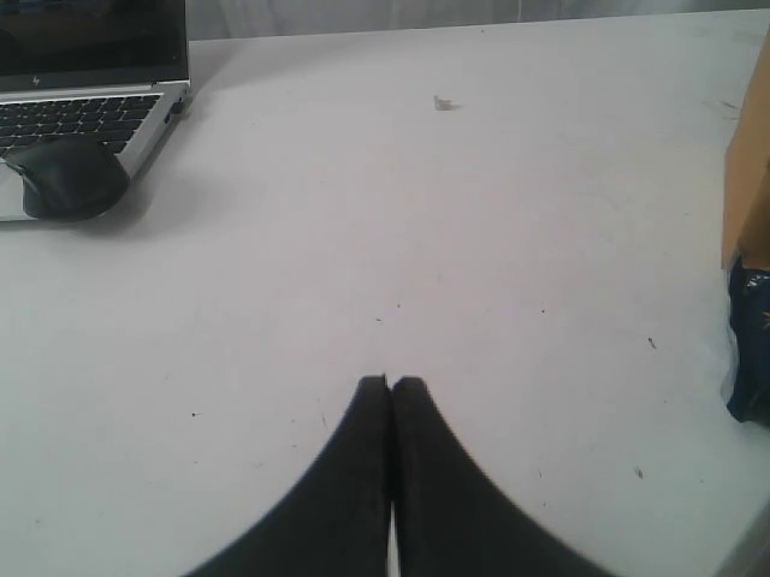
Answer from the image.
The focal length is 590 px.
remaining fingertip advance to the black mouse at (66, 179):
265mm.
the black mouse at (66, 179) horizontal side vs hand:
Left.
